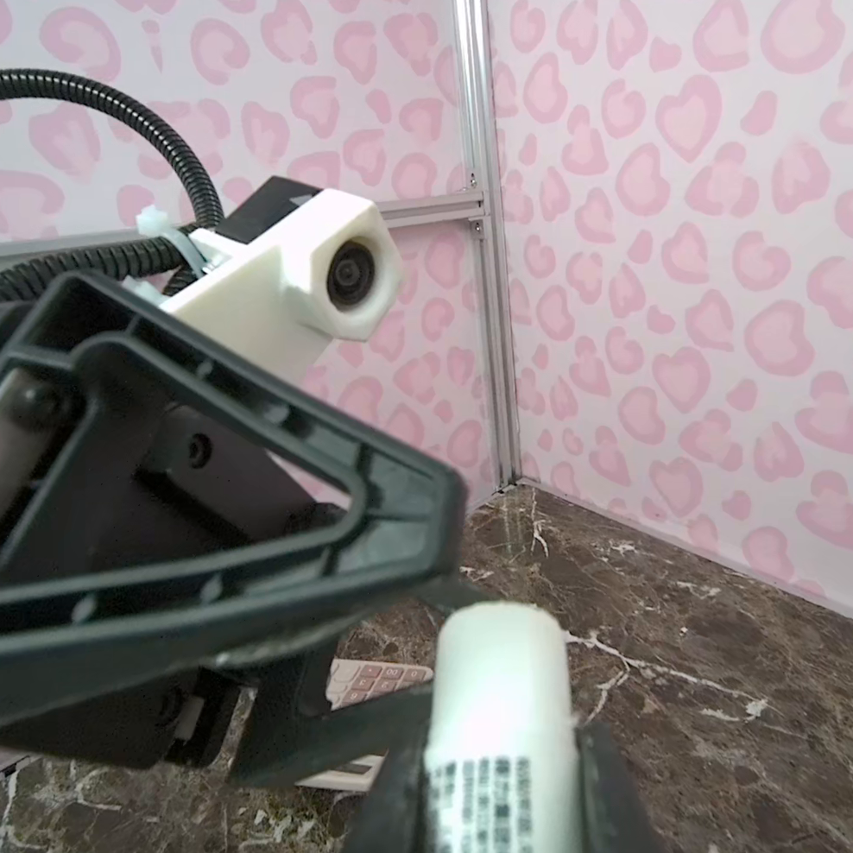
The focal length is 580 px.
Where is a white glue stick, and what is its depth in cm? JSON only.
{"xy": [502, 761], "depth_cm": 8.0}
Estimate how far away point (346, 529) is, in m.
0.080
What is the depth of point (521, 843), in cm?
7.4
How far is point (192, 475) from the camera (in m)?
0.130
